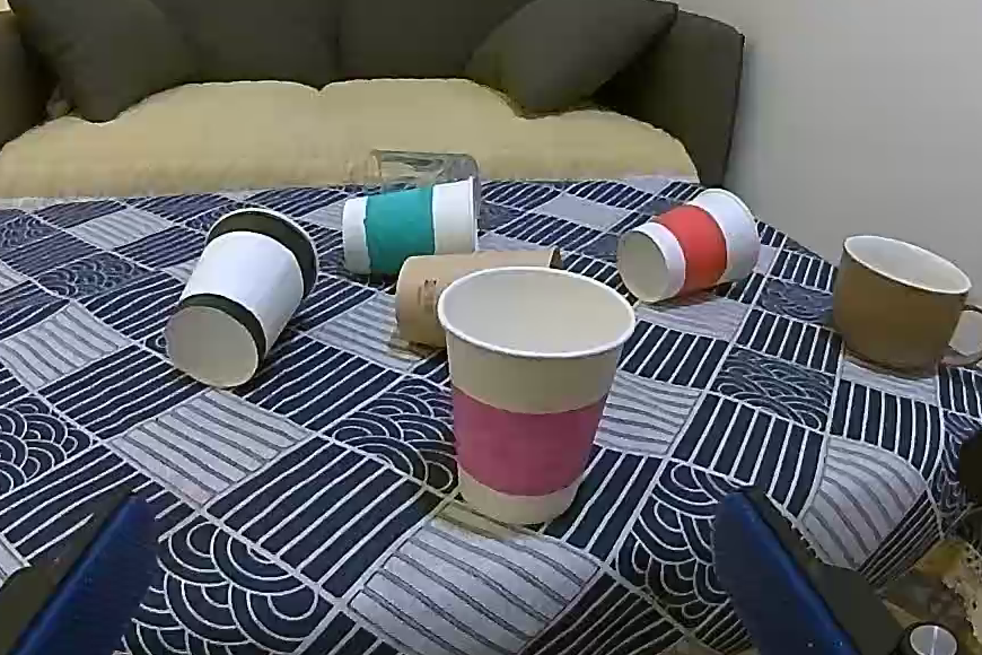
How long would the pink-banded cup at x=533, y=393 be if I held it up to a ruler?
Approximately 10.7 cm.
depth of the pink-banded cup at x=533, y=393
Approximately 24.5 cm.
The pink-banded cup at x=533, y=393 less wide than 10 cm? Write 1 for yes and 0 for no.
1
